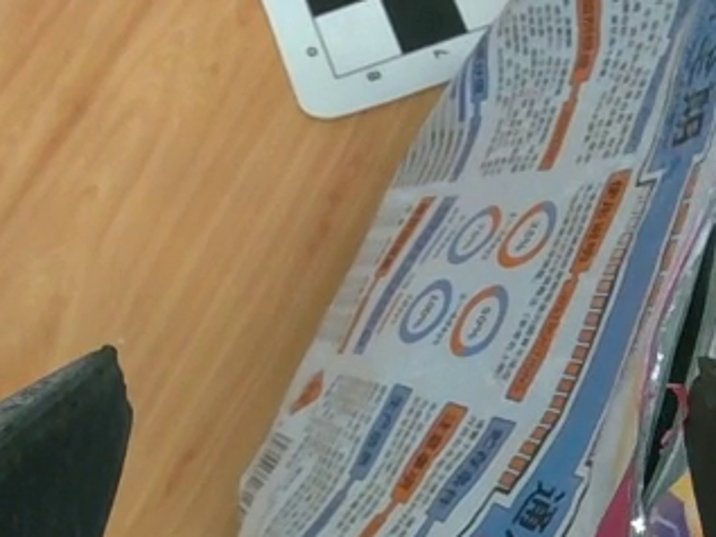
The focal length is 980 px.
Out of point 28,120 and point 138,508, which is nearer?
point 138,508

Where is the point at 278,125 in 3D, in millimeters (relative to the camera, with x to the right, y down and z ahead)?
(-40, -74, 505)

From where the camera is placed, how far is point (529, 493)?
0.20 m

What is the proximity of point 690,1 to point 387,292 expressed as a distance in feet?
0.47

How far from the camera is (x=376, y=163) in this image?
1.628ft

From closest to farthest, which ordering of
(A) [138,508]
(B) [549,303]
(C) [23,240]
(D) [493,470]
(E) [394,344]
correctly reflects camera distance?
(D) [493,470] → (B) [549,303] → (E) [394,344] → (A) [138,508] → (C) [23,240]

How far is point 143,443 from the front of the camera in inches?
18.56

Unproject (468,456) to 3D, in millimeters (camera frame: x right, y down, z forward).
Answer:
(28, 47, 244)

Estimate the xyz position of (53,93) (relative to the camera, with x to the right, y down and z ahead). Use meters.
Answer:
(-0.158, -0.091, 0.517)

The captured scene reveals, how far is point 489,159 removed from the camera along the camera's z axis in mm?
345

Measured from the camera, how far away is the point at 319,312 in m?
0.48

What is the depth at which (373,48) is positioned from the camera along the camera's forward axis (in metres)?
0.51

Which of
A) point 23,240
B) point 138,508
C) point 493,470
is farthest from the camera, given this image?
point 23,240

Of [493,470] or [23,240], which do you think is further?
[23,240]

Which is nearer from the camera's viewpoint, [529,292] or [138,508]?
[529,292]

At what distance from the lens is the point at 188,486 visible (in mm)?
465

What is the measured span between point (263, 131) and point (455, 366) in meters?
0.26

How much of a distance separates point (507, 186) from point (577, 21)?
59mm

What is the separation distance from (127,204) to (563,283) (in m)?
0.30

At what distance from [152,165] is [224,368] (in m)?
0.11

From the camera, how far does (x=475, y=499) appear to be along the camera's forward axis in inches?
8.98

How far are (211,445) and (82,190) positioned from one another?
14.6 cm

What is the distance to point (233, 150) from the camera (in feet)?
1.65
